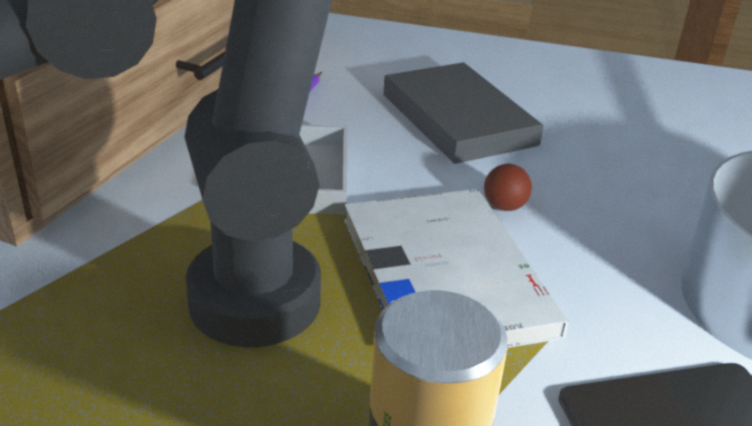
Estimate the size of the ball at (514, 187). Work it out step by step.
True size ~ 4.2 cm
Edge pixels: (483, 187), (531, 187)
Apparent size = 531 - 483 = 48 px
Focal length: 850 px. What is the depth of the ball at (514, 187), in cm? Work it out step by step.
Depth = focal length * true size / apparent size = 850 * 4.2 / 48 = 74.4 cm
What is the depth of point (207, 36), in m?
0.840
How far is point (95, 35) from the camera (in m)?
0.521
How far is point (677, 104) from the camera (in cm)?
96.8
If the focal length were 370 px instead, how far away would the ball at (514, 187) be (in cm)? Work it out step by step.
Depth = focal length * true size / apparent size = 370 * 4.2 / 48 = 32.4 cm
